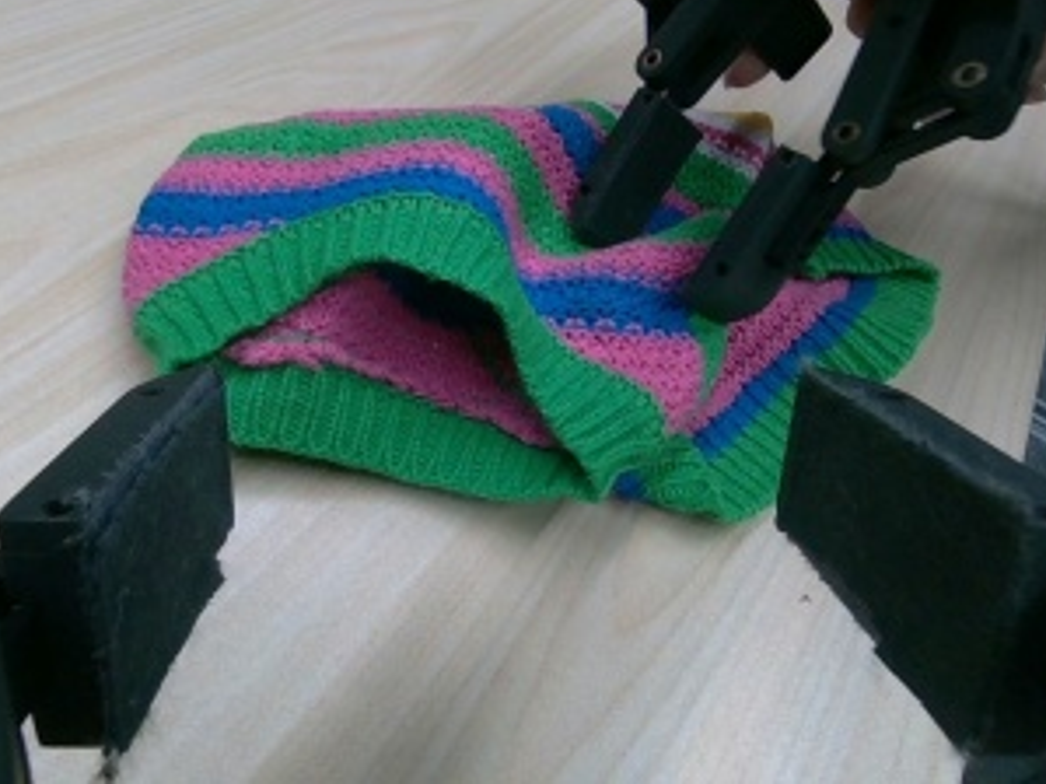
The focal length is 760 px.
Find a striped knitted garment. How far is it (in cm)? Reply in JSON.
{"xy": [453, 355], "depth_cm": 17.5}
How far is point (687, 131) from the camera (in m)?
0.197
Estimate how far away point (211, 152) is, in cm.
19.0
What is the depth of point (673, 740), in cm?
14.4
